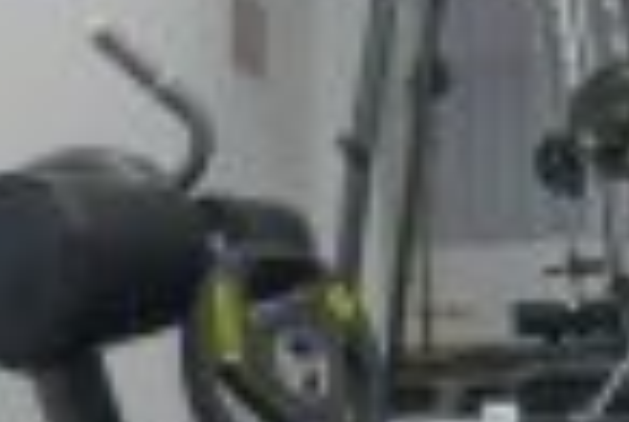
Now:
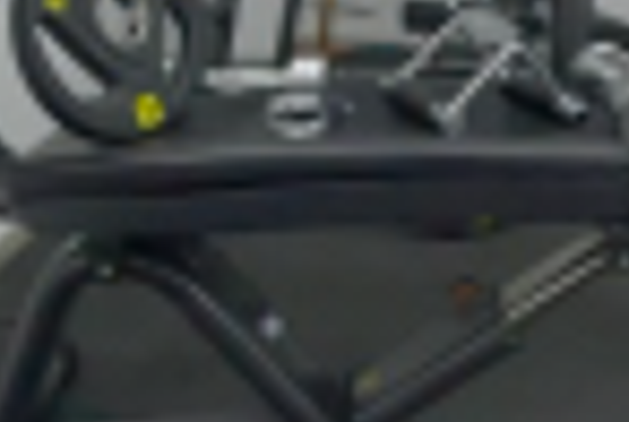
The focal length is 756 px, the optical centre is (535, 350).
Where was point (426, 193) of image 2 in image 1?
out of view
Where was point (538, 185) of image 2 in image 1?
out of view
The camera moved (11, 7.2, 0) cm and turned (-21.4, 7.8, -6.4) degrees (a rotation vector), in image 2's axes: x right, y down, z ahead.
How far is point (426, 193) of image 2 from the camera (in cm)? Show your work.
In image 1: out of view, so can't triangulate
Depth: about 68.8 cm
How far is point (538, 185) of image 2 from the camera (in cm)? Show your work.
In image 1: out of view, so can't triangulate
Depth: about 71.6 cm
